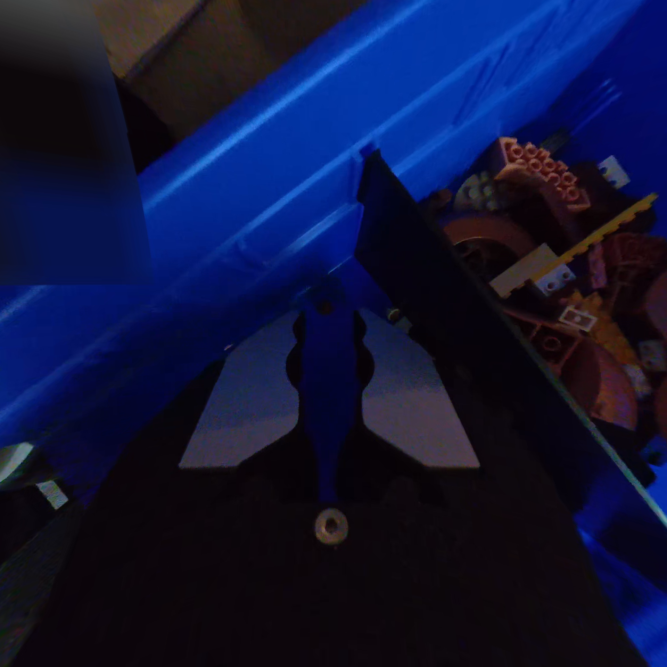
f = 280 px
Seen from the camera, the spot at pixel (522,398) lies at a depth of 9.5 cm.
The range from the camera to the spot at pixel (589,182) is 13.9 cm.
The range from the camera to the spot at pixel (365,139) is 7.5 cm.
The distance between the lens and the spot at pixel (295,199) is 7.8 cm.
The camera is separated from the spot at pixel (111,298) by 6.5 cm.
